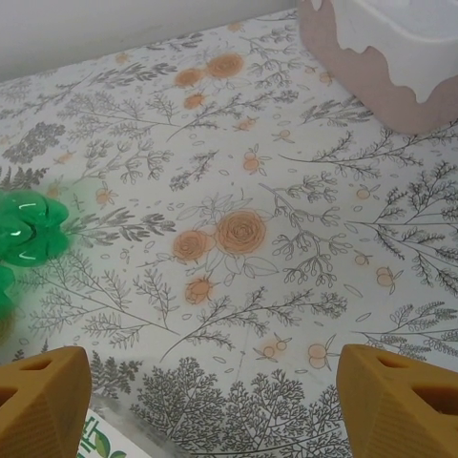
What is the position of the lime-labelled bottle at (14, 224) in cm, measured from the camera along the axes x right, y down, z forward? [-14.9, -0.3, 28.3]
